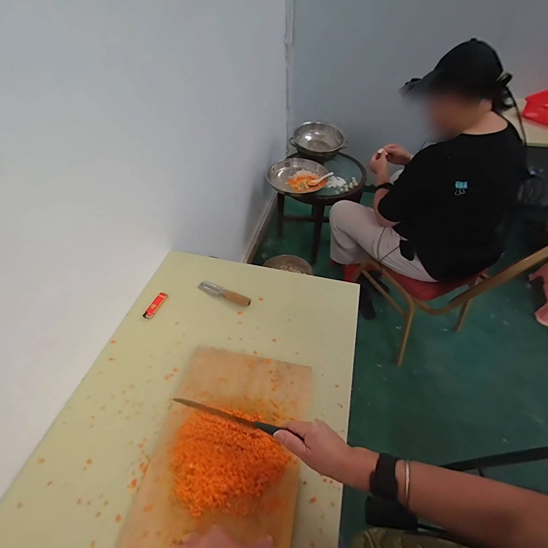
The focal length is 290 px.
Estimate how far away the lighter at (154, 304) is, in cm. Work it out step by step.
Edge pixels: (164, 293), (145, 318)
Actual size across the line of sight ≈ 8.6 cm
Size in the image = √((164 − 145)² + (318 − 293)²) = 31 px
Distance from the camera = focal length × actual size ÷ size in the image = 290 × 8.6 ÷ 31 = 80.5 cm
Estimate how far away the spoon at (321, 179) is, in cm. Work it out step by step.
Edge pixels: (308, 185), (333, 174)
Actual size across the line of sight ≈ 14.3 cm
Size in the image = √((333 − 308)² + (185 − 174)²) = 27 px
Distance from the camera = focal length × actual size ÷ size in the image = 290 × 14.3 ÷ 27 = 153.6 cm
